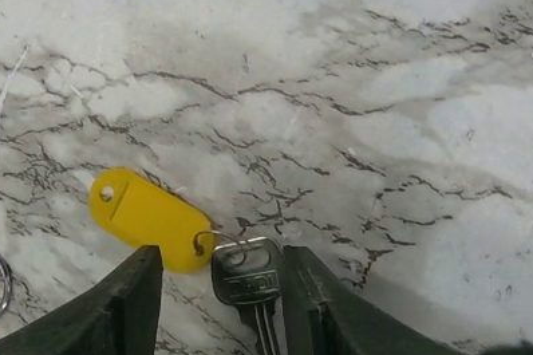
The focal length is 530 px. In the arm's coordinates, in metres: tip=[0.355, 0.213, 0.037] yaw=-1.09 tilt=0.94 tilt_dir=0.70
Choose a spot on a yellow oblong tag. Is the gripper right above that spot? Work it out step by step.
Yellow oblong tag: at (130, 208)
Spot straight below the gripper: (241, 248)
Error right in the picture ~ -0.038 m
Error up in the picture ~ 0.013 m
Picture right, in the arm's axes = (cos(yaw), sin(yaw)) = (cos(-1.09), sin(-1.09)) = (0.462, -0.887)
Picture up, in the arm's axes = (-sin(yaw), cos(yaw)) = (0.887, 0.462)
Move = error right * picture right + error up * picture up = -0.038 * (0.462, -0.887) + 0.013 * (0.887, 0.462) = (-0.006, 0.040) m
Target = tip + move = (0.355, 0.213) + (-0.006, 0.040) = (0.349, 0.253) m
Length of the move = sqrt((-0.006)**2 + 0.040**2) = 0.040 m
Lined up (within 0.02 m)? 0.040 >= 0.02, so no
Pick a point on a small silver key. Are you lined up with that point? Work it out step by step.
Small silver key: at (247, 267)
Spot straight below the gripper: (241, 248)
Error right in the picture ~ 0.002 m
Error up in the picture ~ -0.005 m
Picture right, in the arm's axes = (cos(yaw), sin(yaw)) = (cos(-1.09), sin(-1.09)) = (0.462, -0.887)
Picture up, in the arm's axes = (-sin(yaw), cos(yaw)) = (0.887, 0.462)
Move = error right * picture right + error up * picture up = 0.002 * (0.462, -0.887) + (-0.005) * (0.887, 0.462) = (-0.004, -0.004) m
Target = tip + move = (0.355, 0.213) + (-0.004, -0.004) = (0.351, 0.209) m
Length of the move = sqrt((-0.004)**2 + (-0.004)**2) = 0.006 m
Lined up (within 0.02 m)? 0.006 < 0.02, so yes
